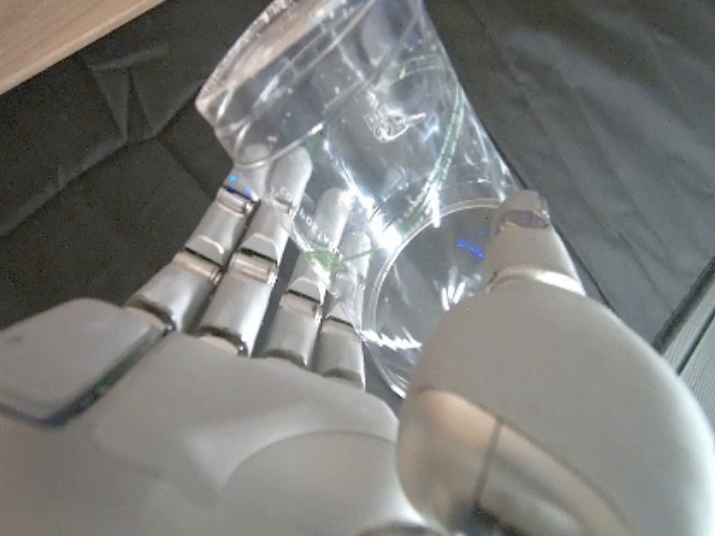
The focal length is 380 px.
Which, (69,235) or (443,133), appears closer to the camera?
(443,133)

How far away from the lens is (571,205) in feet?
2.181

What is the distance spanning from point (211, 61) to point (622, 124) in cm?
69.4

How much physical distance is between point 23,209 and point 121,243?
4.14 inches

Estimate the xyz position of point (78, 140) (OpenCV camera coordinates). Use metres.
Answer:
(-0.327, -0.138, 0.425)

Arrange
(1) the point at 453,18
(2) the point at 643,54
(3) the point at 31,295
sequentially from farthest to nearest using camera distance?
(2) the point at 643,54 > (1) the point at 453,18 > (3) the point at 31,295

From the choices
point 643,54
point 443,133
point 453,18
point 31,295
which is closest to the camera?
point 443,133

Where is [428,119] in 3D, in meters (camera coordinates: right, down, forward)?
(0.019, -0.037, 0.105)

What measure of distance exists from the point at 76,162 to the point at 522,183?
0.626m

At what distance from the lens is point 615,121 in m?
0.710

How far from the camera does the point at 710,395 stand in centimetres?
127.1

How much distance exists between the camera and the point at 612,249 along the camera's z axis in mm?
689

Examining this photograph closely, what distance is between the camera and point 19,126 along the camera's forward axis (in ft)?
1.326

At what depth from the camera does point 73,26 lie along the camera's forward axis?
14.89 inches

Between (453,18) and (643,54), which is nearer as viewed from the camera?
(453,18)

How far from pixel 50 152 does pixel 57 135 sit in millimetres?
20

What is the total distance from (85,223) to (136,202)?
60 mm

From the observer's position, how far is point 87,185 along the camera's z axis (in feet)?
1.397

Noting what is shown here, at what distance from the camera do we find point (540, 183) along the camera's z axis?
25.45 inches

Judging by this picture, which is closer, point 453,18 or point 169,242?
point 169,242

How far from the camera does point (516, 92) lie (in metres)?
0.642

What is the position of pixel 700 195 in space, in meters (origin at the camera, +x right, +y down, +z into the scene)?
(0.636, -0.125, 0.768)

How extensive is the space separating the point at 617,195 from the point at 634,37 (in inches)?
10.95
